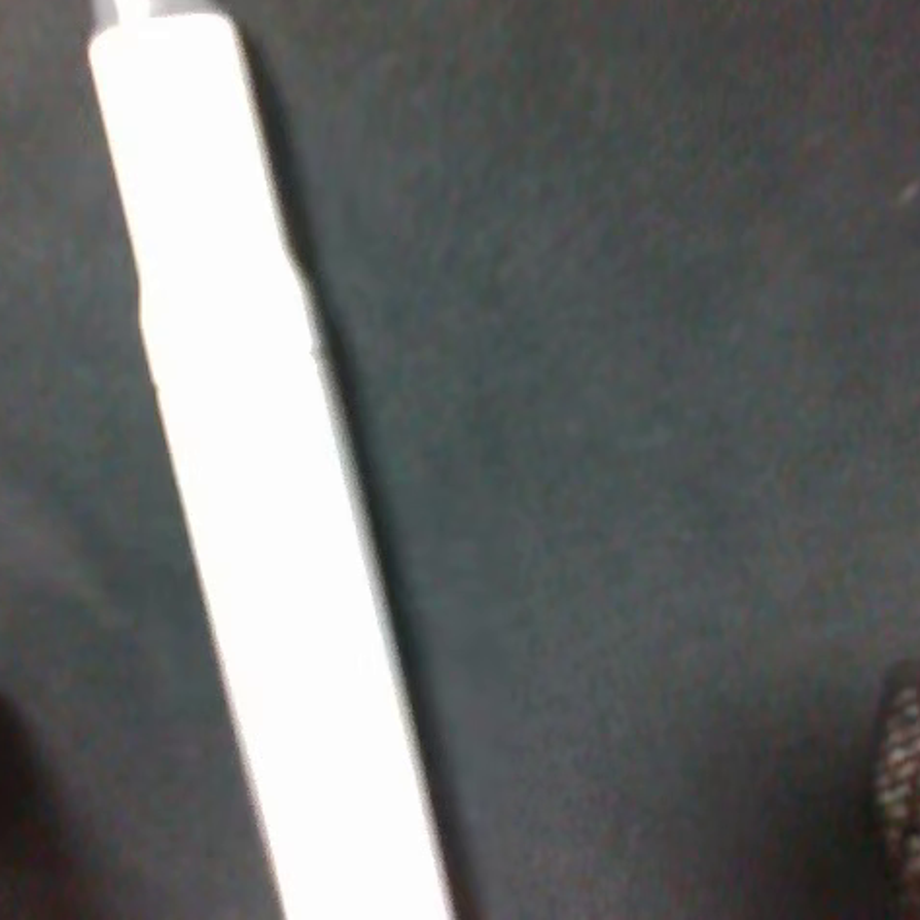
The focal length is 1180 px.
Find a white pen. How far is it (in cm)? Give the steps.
Location: (228, 325)
Endpoints: (175, 476), (343, 436)
Apparent size = sqrt((343 - 175)^2 + (476 - 436)^2) = 173 px
Real size: about 1.8 cm
Distance = focal length * real size / apparent size = 1180 * 1.8 / 173 = 12.3 cm
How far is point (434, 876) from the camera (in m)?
0.126
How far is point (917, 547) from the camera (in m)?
0.132
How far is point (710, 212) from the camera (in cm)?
12.9
